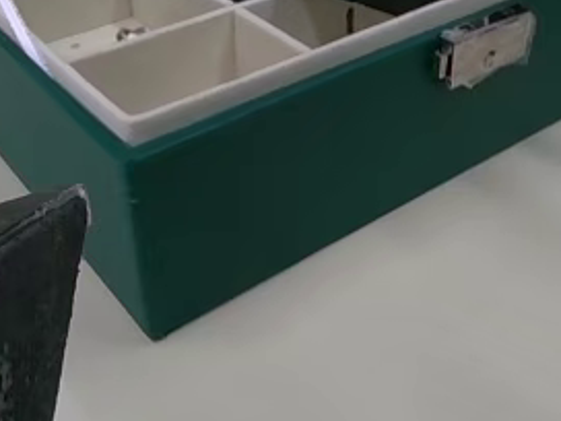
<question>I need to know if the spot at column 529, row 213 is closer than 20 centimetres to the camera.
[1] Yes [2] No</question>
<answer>2</answer>
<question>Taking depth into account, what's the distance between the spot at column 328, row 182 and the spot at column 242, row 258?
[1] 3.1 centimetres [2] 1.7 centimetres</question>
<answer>1</answer>
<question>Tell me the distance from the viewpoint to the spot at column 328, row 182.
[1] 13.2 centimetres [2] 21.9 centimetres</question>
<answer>2</answer>
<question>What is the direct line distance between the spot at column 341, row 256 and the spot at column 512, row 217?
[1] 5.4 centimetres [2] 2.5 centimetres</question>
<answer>1</answer>
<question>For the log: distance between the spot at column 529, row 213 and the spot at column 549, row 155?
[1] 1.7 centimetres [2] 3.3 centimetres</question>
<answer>2</answer>
